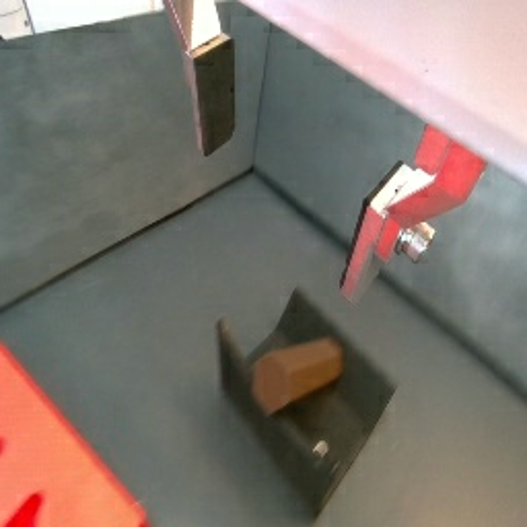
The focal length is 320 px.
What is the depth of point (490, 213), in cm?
35.3
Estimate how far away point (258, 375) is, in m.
0.237
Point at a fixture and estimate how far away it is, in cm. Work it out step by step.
Position in the image: (311, 404)
Edge pixels: (255, 427), (359, 349)
Size in pixels = sqrt((359 - 255)^2 + (427 - 349)^2) = 130 px
Actual size: about 11.0 cm
Depth = focal length * actual size / size in pixels = 320 * 11.0 / 130 = 27.1 cm
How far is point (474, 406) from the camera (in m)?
0.312
